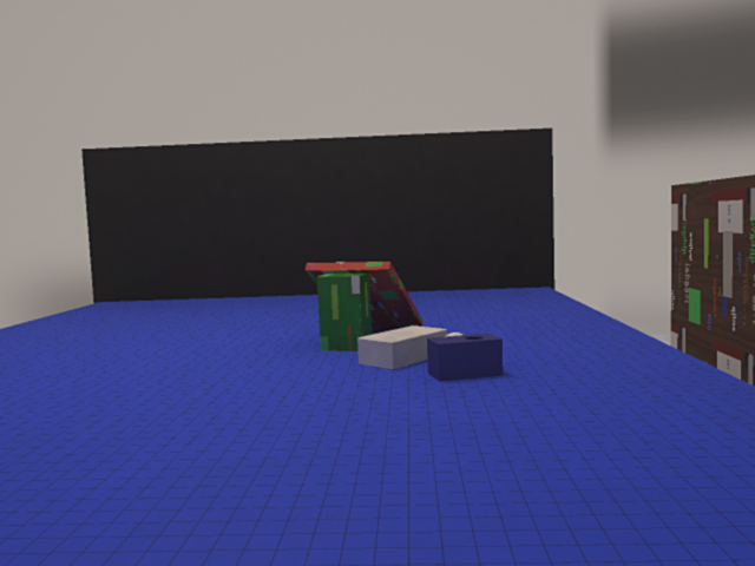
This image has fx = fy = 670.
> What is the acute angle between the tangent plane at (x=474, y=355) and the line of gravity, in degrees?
0 degrees.
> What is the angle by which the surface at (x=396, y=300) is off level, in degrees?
32 degrees.
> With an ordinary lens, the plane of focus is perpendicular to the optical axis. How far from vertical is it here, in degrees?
5 degrees.
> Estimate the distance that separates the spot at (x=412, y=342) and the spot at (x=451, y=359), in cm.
8.5 cm.
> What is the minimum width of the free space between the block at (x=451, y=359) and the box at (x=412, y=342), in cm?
4.0 cm.
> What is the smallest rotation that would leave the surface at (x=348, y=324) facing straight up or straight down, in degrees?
90 degrees.
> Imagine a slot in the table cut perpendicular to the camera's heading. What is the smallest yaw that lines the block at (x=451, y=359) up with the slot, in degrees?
13 degrees.
